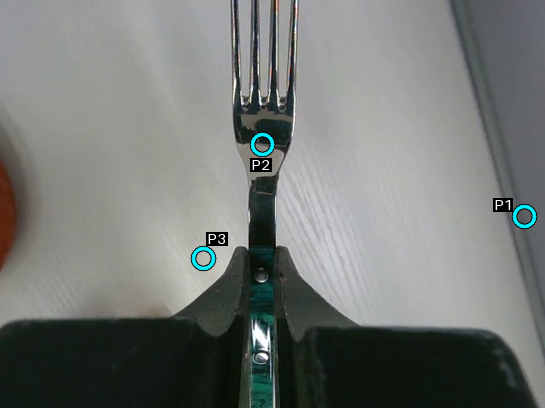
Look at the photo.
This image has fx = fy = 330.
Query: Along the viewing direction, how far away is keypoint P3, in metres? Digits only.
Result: 0.256
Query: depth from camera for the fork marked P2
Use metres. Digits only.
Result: 0.120
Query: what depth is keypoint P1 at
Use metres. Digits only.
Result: 0.298
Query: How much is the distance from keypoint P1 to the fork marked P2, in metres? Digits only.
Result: 0.293
